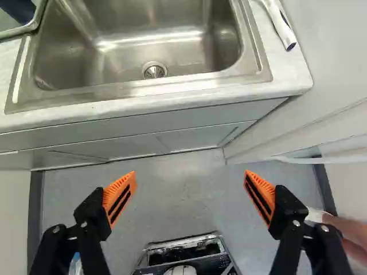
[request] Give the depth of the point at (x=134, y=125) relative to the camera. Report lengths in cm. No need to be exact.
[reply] The camera is 39cm from the point at (x=134, y=125).
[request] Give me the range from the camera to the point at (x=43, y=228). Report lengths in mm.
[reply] I'd say 1042mm.
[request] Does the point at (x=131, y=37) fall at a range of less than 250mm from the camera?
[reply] No
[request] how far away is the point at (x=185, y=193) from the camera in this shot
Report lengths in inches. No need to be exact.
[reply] Estimated at 44in.
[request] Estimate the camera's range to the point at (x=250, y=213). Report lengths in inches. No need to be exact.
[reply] The point at (x=250, y=213) sits about 42in away.
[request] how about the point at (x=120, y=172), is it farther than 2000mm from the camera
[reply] No
